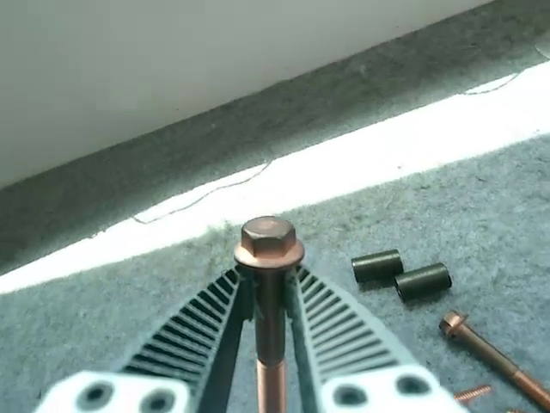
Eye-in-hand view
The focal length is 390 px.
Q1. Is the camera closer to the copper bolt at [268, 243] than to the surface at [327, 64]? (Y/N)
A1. Y

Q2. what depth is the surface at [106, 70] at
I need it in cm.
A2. I'd say 41.6 cm.

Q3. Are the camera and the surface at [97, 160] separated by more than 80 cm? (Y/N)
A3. N

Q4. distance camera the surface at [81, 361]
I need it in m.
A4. Estimated at 0.319 m.

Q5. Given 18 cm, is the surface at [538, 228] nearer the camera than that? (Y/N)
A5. N

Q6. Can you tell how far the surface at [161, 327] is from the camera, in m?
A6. 0.094 m.

